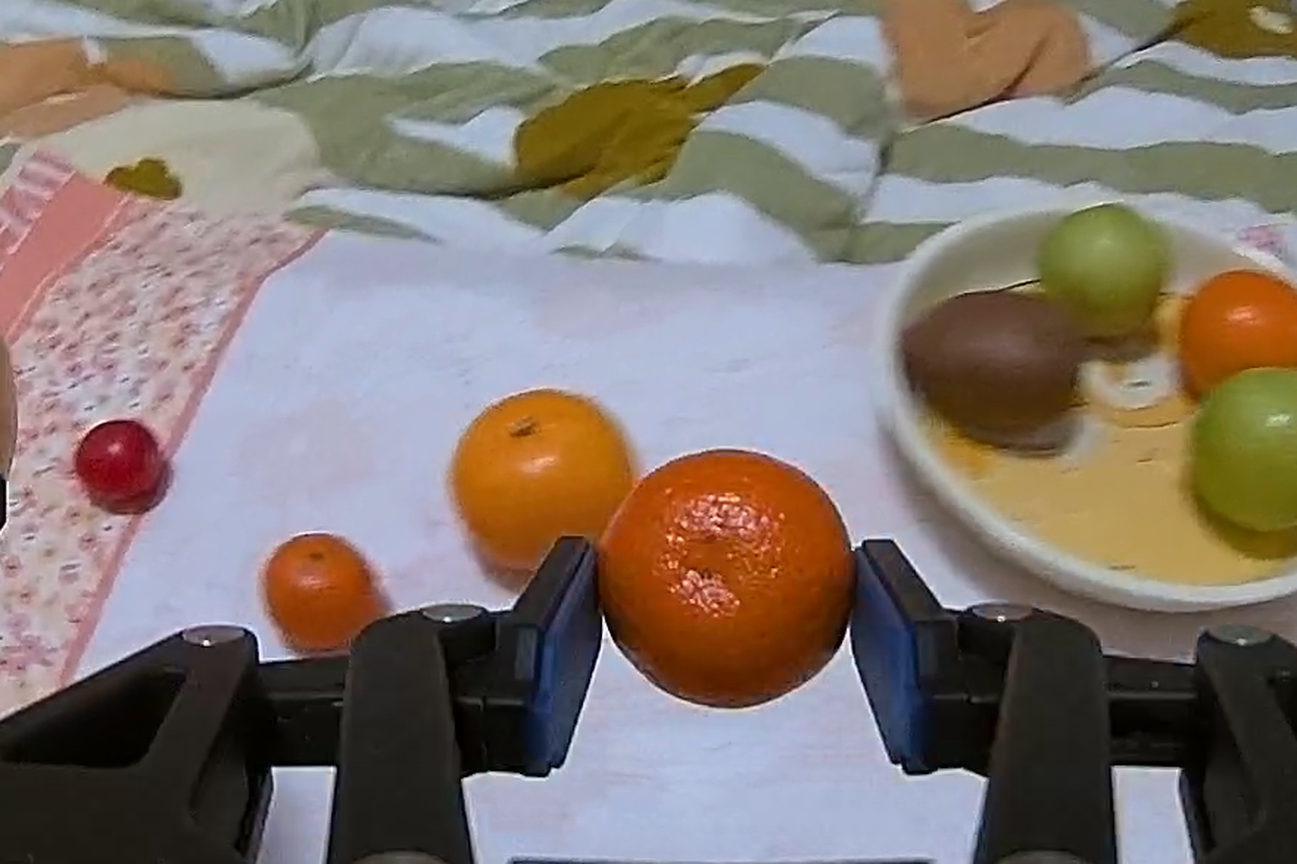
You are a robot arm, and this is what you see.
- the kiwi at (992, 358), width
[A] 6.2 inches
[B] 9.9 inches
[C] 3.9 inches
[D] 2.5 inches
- D
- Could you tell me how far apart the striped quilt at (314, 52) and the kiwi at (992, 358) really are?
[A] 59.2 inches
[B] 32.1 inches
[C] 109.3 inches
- B
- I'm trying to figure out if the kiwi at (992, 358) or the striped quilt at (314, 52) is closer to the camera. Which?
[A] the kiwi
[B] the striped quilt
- A
